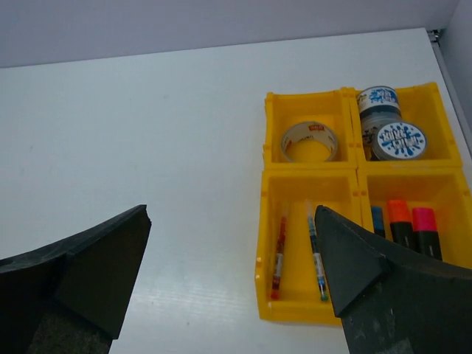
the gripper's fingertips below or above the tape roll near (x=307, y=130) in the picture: below
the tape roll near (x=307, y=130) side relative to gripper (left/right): right
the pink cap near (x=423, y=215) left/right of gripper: right
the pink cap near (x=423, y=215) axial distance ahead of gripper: 12.2 centimeters
